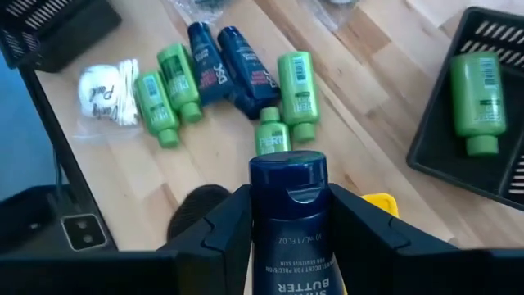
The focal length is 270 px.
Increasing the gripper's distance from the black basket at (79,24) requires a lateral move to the right.
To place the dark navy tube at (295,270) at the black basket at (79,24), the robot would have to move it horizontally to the left in the image.
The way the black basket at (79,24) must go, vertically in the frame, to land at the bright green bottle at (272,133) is down.
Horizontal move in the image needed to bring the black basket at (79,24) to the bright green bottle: right.
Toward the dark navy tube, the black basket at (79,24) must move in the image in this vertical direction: down.
